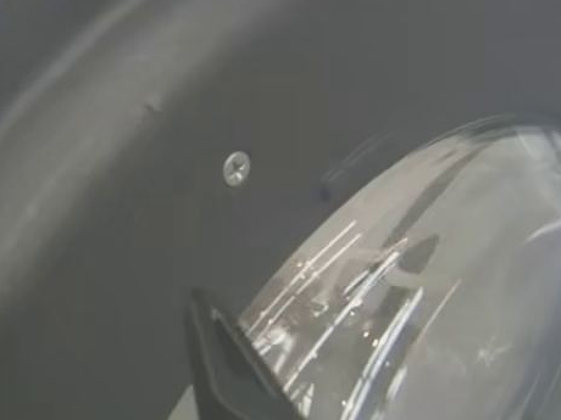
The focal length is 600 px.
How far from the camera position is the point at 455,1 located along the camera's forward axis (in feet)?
0.488

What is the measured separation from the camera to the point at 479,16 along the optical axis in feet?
0.512

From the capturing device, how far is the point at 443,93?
155 millimetres

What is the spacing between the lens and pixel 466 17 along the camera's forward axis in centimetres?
15.3

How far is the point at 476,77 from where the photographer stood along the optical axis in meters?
0.162

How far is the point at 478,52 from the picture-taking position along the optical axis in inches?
6.26
